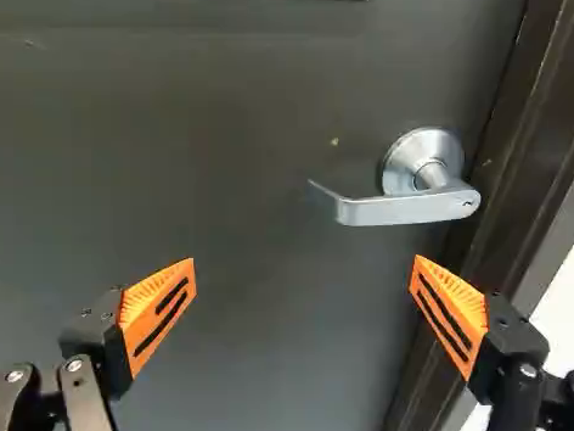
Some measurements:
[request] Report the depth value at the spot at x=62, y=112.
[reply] Maybe 21.9cm.
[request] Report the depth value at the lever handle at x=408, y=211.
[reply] Maybe 22.7cm.
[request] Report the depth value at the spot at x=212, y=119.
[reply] Maybe 23.6cm.
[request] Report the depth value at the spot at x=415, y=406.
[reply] Maybe 46.4cm.
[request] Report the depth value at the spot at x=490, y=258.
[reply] Maybe 29.1cm.
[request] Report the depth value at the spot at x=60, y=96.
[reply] Maybe 21.3cm.
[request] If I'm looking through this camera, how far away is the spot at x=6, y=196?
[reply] It's 24.6cm away.
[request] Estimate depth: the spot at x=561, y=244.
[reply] Looks like 24.3cm.
